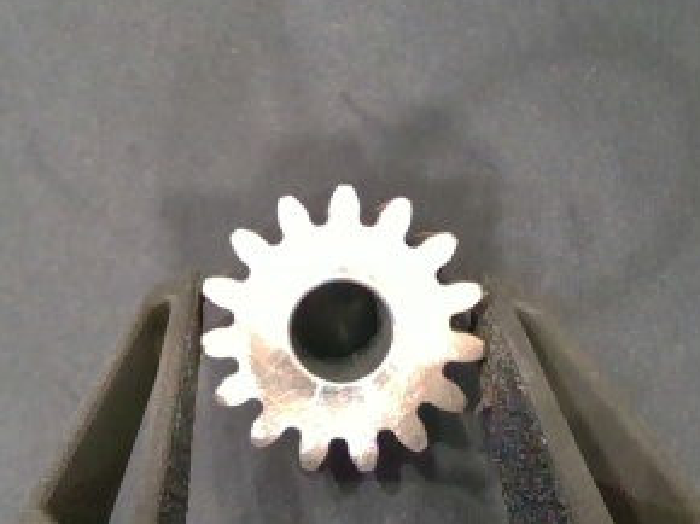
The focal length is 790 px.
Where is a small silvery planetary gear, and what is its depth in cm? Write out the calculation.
Pixel: (322, 375)
Edge pixels: (343, 187), (343, 438)
Span in the image = 438 - 187 = 251 px
Real span: about 4.0 cm
Distance = focal length * real span / span in the image = 790 * 4.0 / 251 = 12.6 cm
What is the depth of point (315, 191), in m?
0.14
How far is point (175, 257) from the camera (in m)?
0.15
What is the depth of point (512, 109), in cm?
14.1
